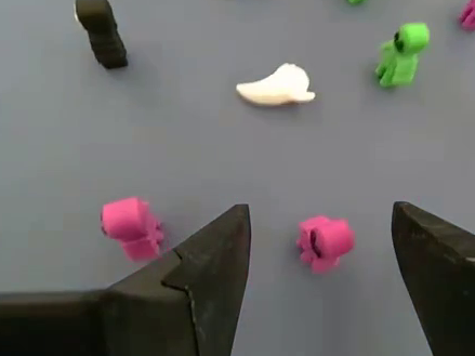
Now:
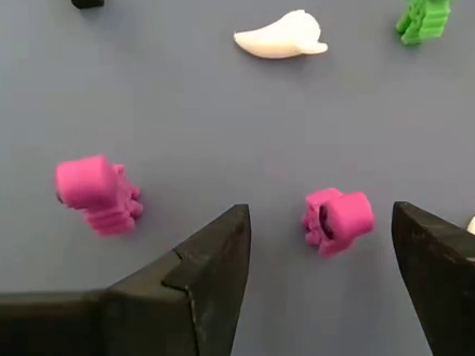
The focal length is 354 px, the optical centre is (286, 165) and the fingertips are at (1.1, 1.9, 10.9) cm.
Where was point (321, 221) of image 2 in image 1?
[312, 243]
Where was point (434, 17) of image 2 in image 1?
[404, 68]
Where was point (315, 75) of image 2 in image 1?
[306, 118]
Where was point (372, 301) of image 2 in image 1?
[358, 311]
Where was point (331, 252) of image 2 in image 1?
[321, 269]
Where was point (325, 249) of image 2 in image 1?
[316, 267]
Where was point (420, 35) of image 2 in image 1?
[393, 82]
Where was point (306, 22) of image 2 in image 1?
[297, 74]
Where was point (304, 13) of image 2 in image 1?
[295, 67]
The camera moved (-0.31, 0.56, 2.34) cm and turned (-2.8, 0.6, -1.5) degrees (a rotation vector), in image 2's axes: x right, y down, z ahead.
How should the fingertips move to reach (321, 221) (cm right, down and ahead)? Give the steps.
Same point in image 1: (312, 243)
Lens distortion: small
Corrected for the turn = (312, 243) rotated by (2.8, -0.6, 1.5) degrees = (306, 226)
Shift in x = 306 - 321 = -15 px
Pixels from centre = 306 - 286 = 20 px
Depth = (focal length * move right - pixels from centre * move ahead) / shift = (354 * (-0.31) - 20 * 2.34) / (-15) = (-109.74 - 46.8) / (-15) = -156.54 / (-15) = 10.4 cm
Right of the camera = (x - centre x) * depth / focal length = (321 - 286) * 10.4 / 354 = 1.0 cm
Down from the camera = (y - centre y) * depth / focal length = (221 - 165) * 10.4 / 354 = 1.6 cm
From the fingertips = (right, down, depth) - fingertips = (1.0, 1.6, 10.4) - (1.1, 1.9, 10.9) = (-0.1, -0.3, -0.5) cm
Would closing now pinch that exact spot? yes
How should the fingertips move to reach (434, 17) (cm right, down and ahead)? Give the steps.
Same point in image 1: (404, 68)
Lens distortion: small
Corrected for the turn = (404, 68) rotated by (2.8, -0.6, 1.5) degrees = (404, 53)
Shift in y = 53 - 17 = 36 px
Pixels from centre = 53 - 165 = -112 px
Depth = (focal length * move down - pixels from centre * move ahead) / shift = (354 * 0.56 - (-112) * 2.34) / 36 = (198.24 - (-262.08)) / 36 = 460.32 / 36 = 12.8 cm
Right of the camera = (x - centre x) * depth / focal length = (434 - 286) * 12.8 / 354 = 5.4 cm
Down from the camera = (y - centre y) * depth / focal length = (17 - 165) * 12.8 / 354 = -5.4 cm
From the fingertips = (right, down, depth) - fingertips = (5.4, -5.4, 12.8) - (1.1, 1.9, 10.9) = (4.3, -7.3, 1.9) cm
Would closing now pinch that exact spot? no
